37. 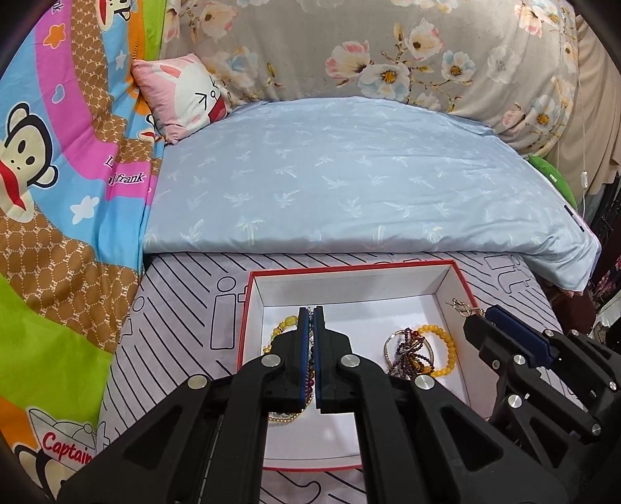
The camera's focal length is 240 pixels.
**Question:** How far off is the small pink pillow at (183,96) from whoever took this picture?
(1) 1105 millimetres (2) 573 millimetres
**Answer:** (2)

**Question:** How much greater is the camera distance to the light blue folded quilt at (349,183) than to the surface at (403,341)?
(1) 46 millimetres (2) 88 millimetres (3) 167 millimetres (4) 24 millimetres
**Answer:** (3)

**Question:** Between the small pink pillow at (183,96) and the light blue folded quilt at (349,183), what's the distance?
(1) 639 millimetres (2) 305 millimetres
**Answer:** (1)

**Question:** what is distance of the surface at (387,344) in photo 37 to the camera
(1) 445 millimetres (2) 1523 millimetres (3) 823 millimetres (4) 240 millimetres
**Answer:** (4)

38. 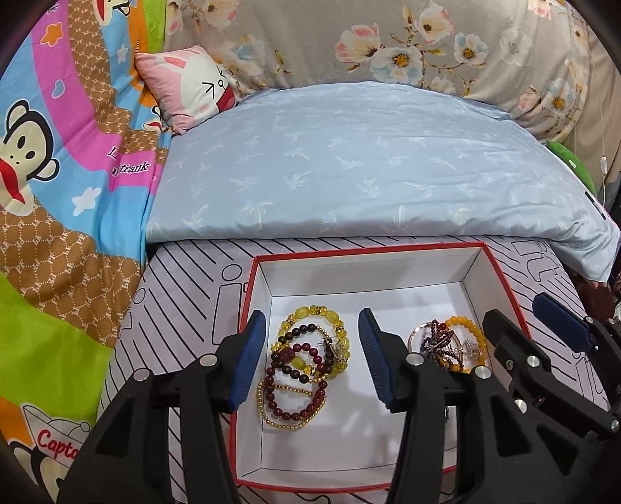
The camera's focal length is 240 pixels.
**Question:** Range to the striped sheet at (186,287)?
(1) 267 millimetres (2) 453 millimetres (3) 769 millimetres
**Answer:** (1)

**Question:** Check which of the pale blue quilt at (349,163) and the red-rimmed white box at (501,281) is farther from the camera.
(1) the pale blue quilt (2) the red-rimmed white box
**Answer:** (1)

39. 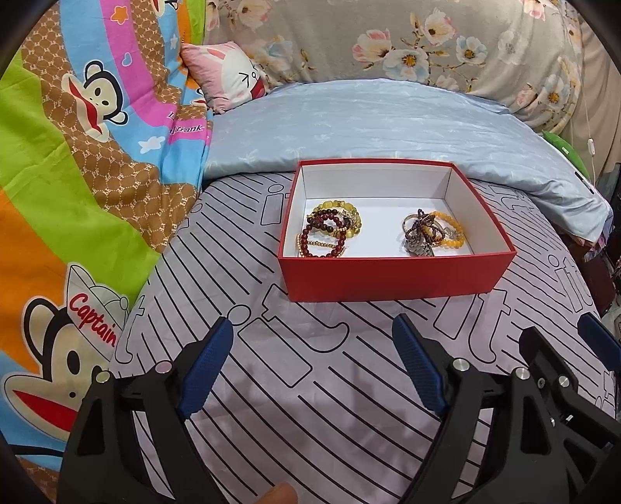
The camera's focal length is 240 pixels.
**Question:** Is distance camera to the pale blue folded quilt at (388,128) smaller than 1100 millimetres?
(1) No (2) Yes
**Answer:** (2)

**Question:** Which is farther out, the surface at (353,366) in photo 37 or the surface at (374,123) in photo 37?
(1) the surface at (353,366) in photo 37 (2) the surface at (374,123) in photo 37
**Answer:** (2)

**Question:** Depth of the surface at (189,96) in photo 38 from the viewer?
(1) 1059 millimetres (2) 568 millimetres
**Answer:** (2)

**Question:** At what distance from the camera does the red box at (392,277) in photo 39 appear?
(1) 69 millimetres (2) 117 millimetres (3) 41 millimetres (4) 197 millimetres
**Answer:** (4)

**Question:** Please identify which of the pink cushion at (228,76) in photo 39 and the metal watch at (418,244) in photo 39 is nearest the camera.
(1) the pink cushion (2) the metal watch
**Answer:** (2)

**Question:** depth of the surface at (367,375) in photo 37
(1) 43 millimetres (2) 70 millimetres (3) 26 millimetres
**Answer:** (2)

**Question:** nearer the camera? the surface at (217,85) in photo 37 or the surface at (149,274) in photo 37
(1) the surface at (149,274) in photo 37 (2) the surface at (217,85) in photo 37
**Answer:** (1)

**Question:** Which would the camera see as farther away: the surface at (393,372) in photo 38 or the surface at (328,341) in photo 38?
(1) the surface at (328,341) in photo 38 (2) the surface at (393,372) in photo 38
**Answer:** (1)

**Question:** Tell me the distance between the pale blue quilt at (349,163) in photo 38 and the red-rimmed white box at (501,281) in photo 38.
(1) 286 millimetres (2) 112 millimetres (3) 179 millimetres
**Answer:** (1)

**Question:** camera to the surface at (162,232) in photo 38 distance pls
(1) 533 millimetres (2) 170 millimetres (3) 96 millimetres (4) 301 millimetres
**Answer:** (4)

